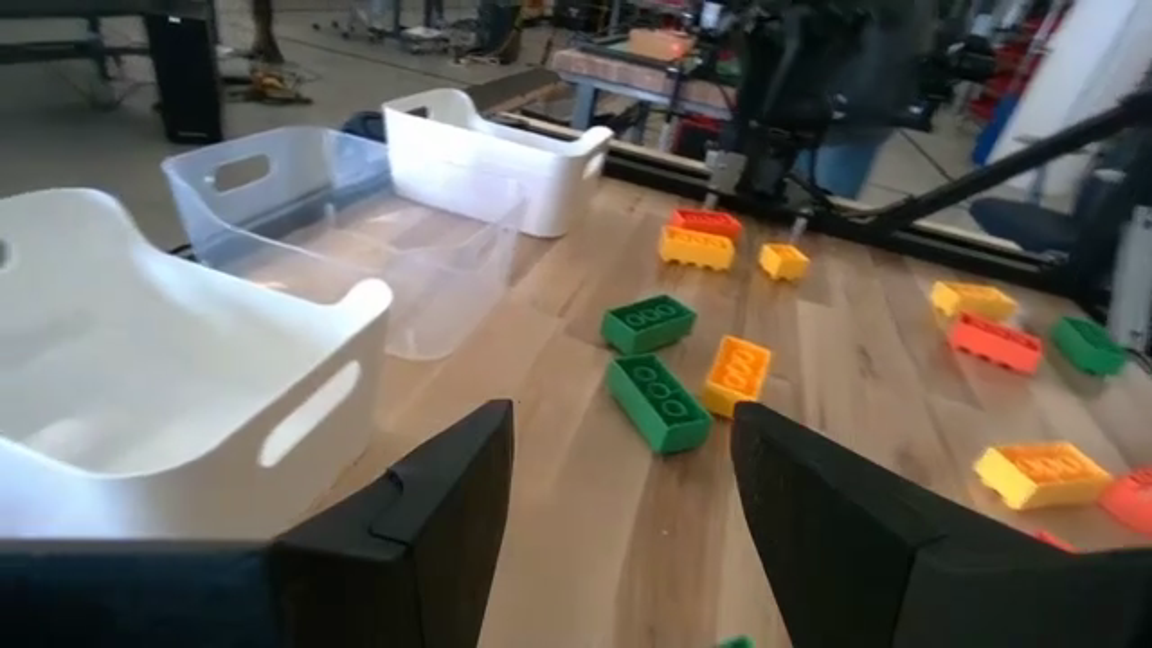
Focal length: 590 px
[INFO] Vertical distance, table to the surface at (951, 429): 0.000m
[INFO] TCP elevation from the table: 0.151m
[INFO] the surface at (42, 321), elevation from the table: 0.020m
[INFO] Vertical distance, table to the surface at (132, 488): 0.081m
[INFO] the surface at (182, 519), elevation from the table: 0.061m
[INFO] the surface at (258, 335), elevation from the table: 0.030m
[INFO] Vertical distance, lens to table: 0.224m
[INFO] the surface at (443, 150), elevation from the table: 0.056m
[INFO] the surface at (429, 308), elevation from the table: 0.040m
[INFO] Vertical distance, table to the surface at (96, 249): 0.054m
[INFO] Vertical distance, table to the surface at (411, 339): 0.017m
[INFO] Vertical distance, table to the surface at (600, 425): 0.000m
